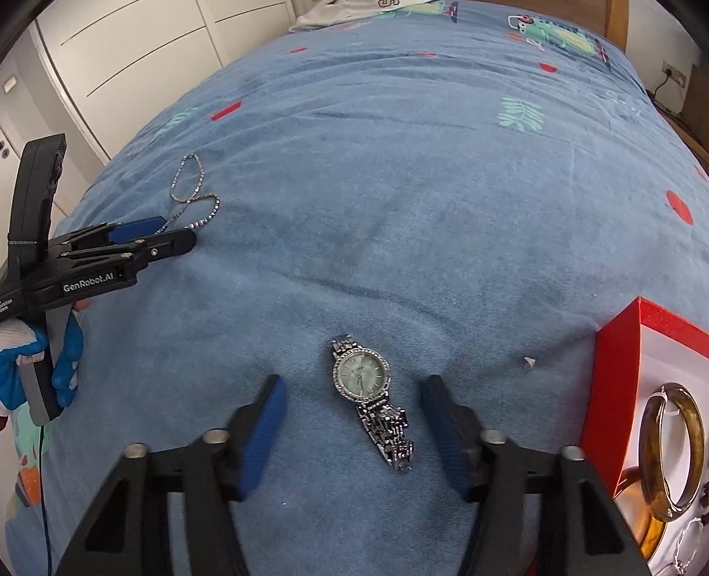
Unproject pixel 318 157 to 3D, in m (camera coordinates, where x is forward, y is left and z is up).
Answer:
(0.195, 0.026, 0.096)

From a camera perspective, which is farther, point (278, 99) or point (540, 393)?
point (278, 99)

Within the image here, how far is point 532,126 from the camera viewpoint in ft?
0.656

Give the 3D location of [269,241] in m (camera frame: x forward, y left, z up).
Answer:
(0.162, 0.049, 0.027)

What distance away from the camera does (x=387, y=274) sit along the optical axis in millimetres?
137

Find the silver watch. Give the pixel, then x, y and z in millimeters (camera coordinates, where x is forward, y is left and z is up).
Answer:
(371, 399), at (109, -7, -44)

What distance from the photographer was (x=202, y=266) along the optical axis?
16.4cm

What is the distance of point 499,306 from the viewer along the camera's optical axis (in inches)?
4.67

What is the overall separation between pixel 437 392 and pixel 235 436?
69 millimetres

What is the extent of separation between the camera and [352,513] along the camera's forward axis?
0.085m

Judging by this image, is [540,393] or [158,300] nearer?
[540,393]

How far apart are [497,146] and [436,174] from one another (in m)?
0.069

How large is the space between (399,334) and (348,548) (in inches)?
3.72

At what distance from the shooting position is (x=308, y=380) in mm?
118

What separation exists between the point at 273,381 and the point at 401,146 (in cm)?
17.4

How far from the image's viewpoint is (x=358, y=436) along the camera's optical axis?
0.102m

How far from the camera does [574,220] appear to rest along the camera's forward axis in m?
0.138

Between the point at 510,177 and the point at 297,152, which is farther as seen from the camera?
the point at 297,152
